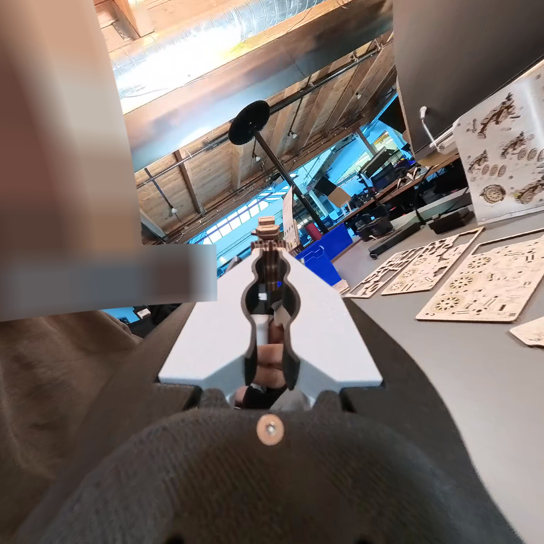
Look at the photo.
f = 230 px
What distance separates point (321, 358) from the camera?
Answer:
6.9 centimetres
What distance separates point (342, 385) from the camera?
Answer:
6.3 centimetres
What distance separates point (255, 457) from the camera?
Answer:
4.6 centimetres
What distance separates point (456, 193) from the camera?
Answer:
64.6 centimetres
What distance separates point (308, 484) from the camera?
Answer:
4.2 centimetres
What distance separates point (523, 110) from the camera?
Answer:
28.3 centimetres
